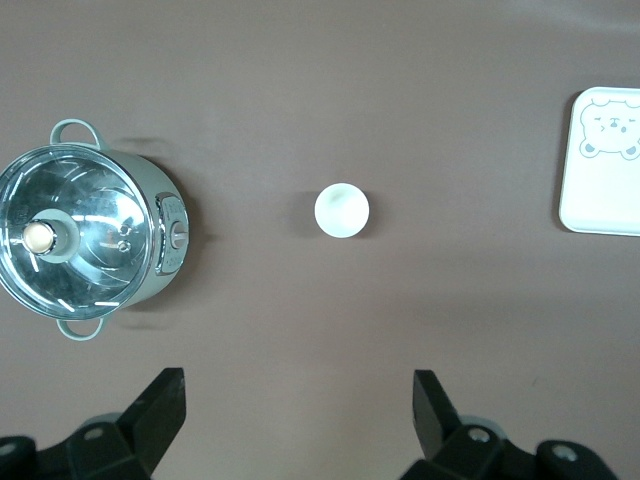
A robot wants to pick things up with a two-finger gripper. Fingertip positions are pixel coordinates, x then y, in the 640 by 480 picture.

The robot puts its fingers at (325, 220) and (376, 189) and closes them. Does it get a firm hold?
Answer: No

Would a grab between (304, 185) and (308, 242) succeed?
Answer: No

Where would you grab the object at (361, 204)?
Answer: [[318, 192], [366, 228]]

